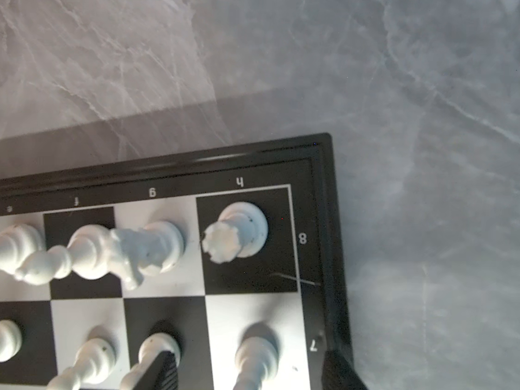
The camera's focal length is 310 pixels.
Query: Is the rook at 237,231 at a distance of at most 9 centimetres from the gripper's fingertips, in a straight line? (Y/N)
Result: Y
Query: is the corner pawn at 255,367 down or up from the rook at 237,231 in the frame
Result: down
